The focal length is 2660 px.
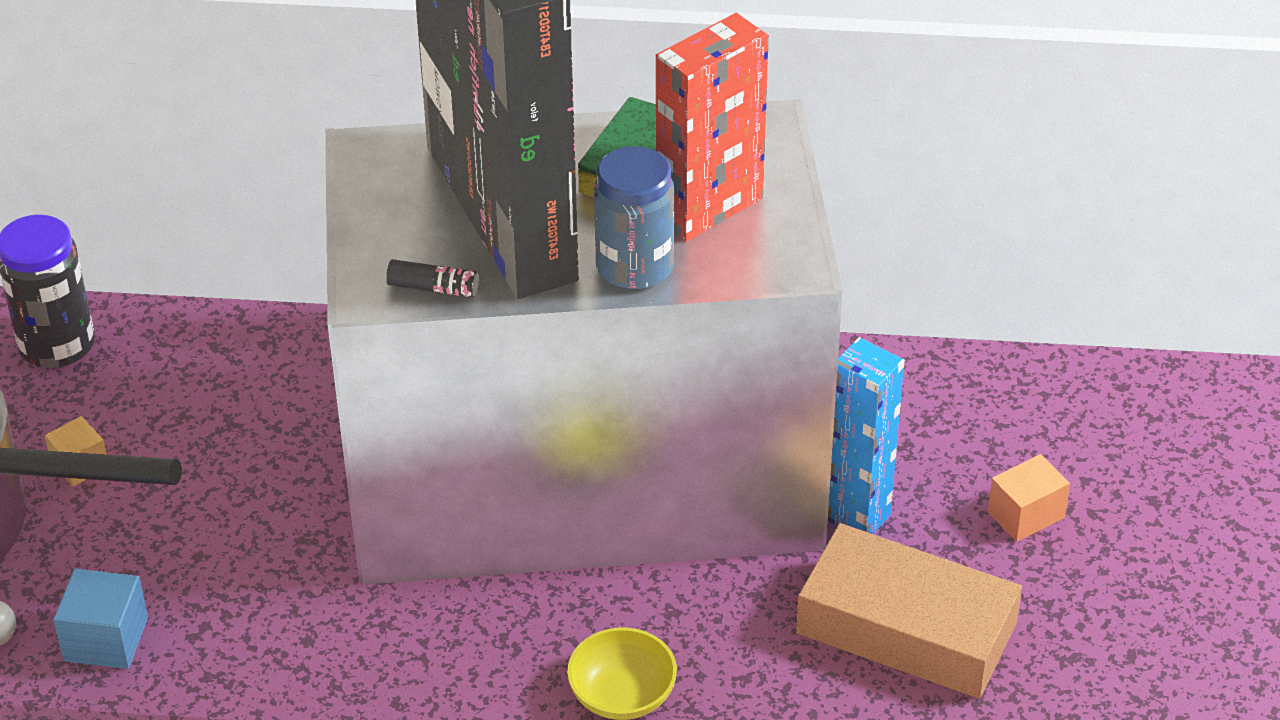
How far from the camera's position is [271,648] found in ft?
7.33

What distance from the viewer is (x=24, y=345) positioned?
2454 mm

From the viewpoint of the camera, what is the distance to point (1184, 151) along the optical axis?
2710 millimetres

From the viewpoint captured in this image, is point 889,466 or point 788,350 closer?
point 788,350

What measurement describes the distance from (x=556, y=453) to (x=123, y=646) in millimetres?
392

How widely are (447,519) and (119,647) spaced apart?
0.951 feet

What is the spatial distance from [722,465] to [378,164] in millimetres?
380

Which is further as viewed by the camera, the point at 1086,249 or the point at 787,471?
the point at 1086,249

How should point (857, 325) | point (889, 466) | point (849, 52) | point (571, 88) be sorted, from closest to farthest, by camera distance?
1. point (571, 88)
2. point (889, 466)
3. point (849, 52)
4. point (857, 325)

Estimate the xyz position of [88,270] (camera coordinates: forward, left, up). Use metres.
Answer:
(2.962, 0.614, 0.100)

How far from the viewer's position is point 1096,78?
2.65 m

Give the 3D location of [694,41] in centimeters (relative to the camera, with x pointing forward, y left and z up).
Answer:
(204.7, -4.2, 24.5)

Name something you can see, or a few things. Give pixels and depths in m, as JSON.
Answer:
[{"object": "jar", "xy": [45, 291], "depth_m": 2.398}]

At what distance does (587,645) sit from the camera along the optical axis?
2200mm

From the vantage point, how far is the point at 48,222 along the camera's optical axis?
241.2cm

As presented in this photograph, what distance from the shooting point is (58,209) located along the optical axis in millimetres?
2900

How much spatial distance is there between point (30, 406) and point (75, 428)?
9.4 cm

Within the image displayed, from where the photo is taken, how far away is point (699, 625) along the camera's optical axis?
2.25 meters
